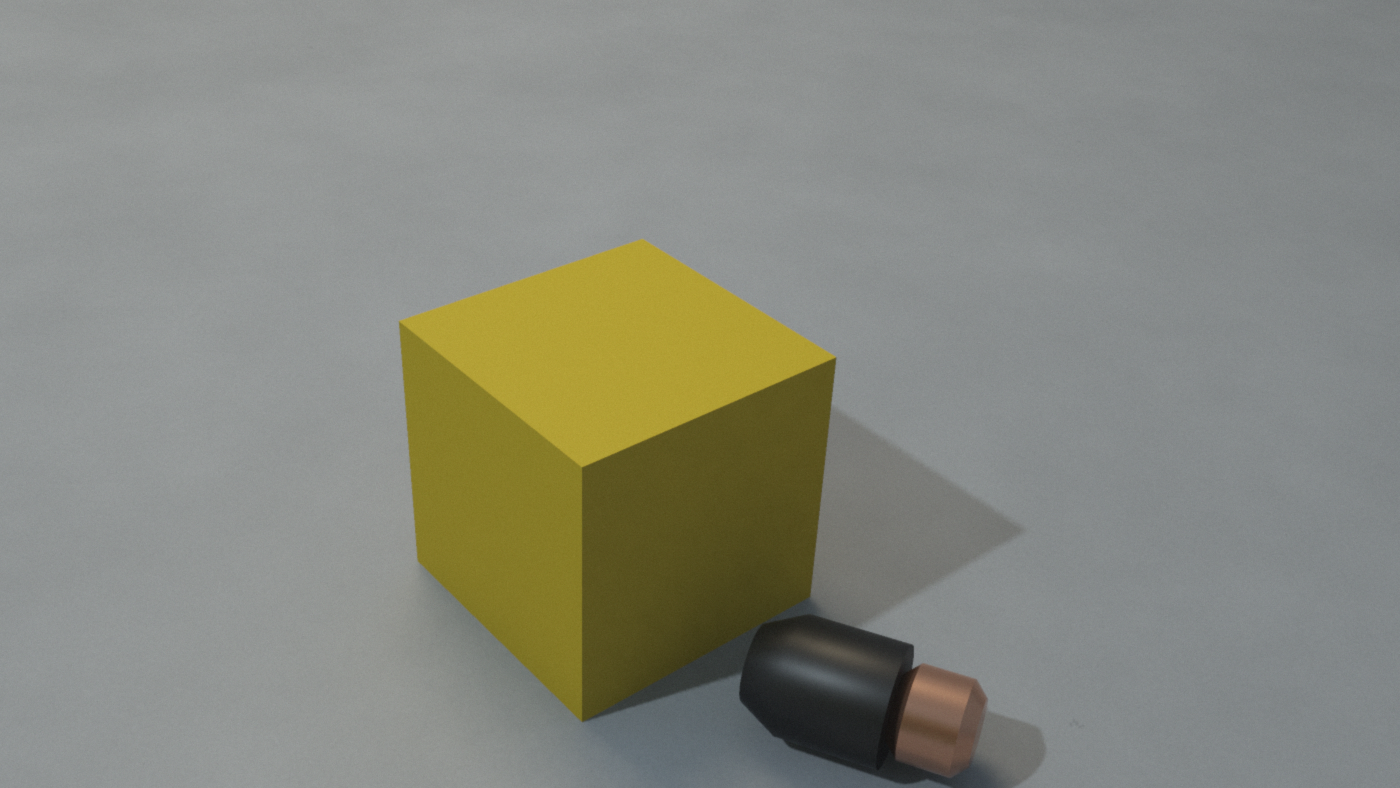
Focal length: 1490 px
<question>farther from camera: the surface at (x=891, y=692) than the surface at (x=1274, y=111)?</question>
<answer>no</answer>
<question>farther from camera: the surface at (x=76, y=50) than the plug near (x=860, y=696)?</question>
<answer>yes</answer>
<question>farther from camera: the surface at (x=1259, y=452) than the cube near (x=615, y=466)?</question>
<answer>yes</answer>
